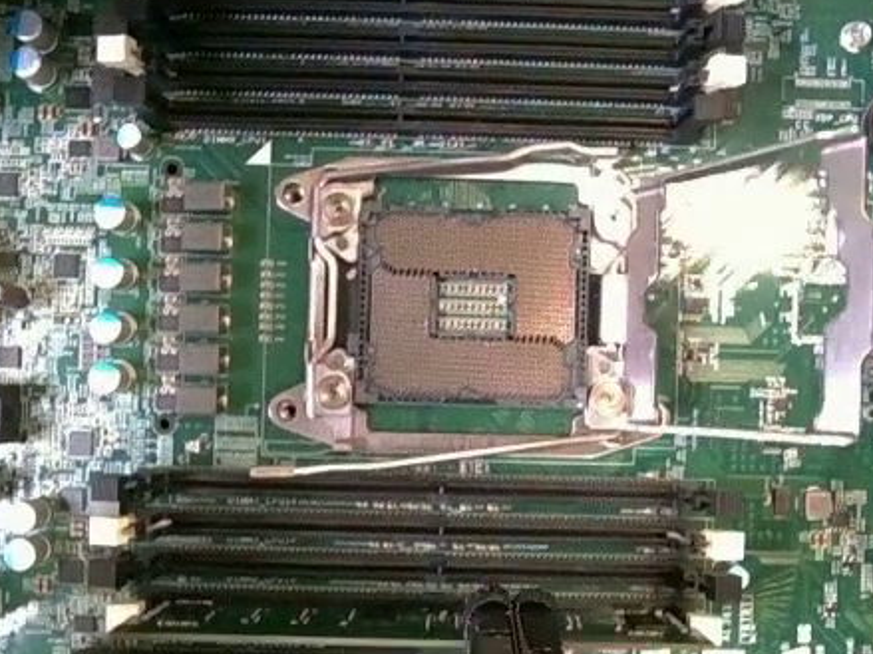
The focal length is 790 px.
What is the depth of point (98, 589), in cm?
20.2
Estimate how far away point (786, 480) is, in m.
0.204
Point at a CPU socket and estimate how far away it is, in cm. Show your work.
Position in the image: (464, 319)
Edge pixels: (359, 303), (586, 308)
Span in the image = sqrt((586 - 359)^2 + (308 - 303)^2) = 227 px
True span: about 5.8 cm
Depth = focal length * true span / span in the image = 790 * 5.8 / 227 = 20.2 cm
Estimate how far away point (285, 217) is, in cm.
20.2
